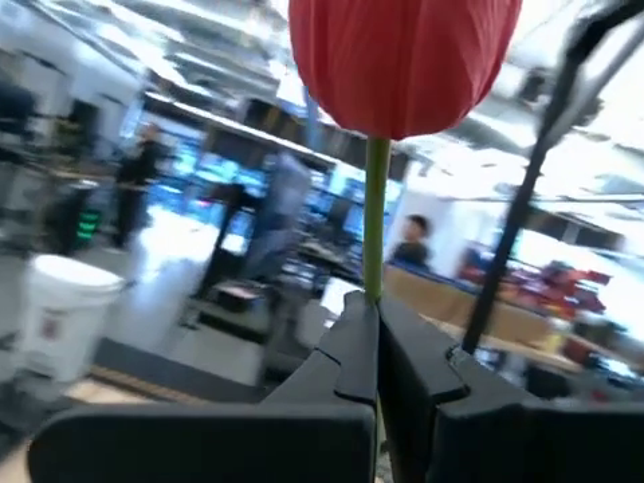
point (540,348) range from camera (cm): 274
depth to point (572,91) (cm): 77
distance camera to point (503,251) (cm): 78
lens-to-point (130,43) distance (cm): 538
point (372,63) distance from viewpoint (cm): 8
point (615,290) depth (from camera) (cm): 450
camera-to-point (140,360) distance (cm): 298
